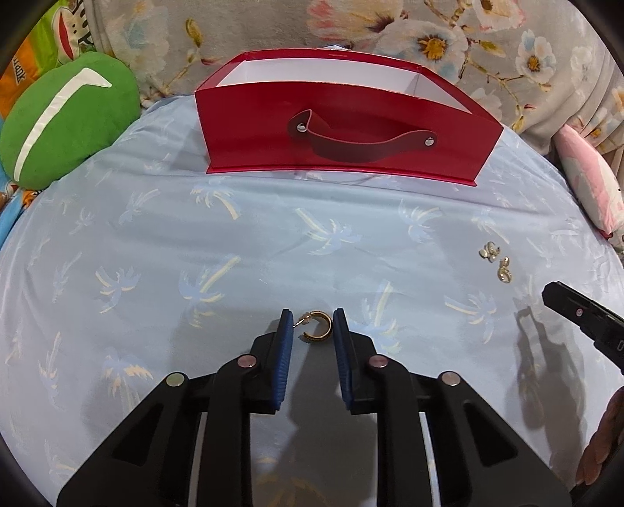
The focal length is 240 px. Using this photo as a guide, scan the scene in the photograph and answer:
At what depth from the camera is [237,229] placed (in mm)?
171

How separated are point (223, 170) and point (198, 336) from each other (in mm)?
174

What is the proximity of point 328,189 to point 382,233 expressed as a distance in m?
0.06

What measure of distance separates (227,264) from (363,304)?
0.298 ft

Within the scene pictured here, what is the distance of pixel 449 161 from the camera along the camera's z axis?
227mm

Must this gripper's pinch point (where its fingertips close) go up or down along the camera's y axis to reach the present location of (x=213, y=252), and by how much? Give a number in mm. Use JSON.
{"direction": "up", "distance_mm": 35}

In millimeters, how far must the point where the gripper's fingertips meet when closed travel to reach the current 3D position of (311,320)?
3

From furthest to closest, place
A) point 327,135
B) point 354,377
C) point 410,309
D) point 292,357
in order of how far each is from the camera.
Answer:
point 327,135 → point 410,309 → point 292,357 → point 354,377

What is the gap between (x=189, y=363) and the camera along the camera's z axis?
0.356ft

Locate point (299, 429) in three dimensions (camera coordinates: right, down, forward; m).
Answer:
(-0.006, 0.085, 0.093)

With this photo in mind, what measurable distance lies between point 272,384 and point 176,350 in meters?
0.08

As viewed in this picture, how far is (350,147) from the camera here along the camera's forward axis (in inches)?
6.98

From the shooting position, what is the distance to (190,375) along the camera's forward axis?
0.10 metres

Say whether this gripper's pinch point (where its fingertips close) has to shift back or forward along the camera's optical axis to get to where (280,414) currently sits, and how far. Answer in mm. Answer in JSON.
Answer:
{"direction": "back", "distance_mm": 33}

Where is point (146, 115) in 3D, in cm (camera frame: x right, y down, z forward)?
(-33.7, -28.0, 34.1)

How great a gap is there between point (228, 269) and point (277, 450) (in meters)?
0.11

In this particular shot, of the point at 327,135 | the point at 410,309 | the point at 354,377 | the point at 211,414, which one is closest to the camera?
the point at 211,414

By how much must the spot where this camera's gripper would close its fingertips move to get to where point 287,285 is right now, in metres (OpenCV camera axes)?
(-0.015, -0.015, 0.015)

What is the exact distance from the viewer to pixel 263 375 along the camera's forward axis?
0.232ft

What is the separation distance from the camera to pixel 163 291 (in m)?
0.13

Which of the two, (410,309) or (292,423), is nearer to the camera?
(292,423)

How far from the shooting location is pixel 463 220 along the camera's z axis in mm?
198

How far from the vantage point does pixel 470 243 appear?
7.16 inches

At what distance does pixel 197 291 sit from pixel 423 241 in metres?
0.17

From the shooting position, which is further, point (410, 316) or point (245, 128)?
point (245, 128)

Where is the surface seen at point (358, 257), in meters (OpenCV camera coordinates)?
(0.032, 0.003, 0.163)

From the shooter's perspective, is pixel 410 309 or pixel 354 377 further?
pixel 410 309
